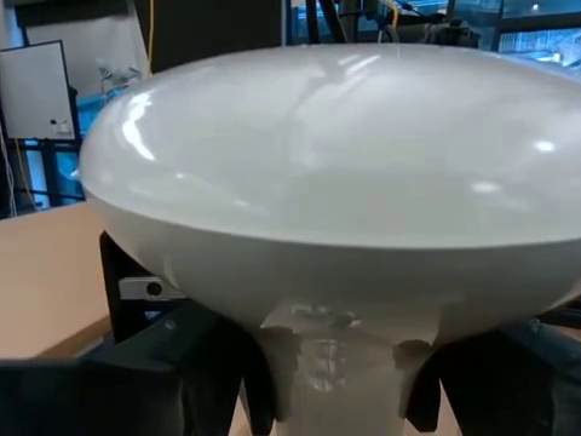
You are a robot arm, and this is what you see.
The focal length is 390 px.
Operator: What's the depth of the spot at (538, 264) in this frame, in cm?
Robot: about 5.2 centimeters
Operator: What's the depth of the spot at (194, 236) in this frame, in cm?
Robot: about 5.6 centimeters
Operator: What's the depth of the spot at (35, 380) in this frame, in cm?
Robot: about 3.6 centimeters
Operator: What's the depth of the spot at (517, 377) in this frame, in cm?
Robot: about 6.3 centimeters
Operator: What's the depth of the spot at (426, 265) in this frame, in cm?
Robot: about 5.2 centimeters
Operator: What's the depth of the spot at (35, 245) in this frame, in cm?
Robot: about 92.7 centimeters
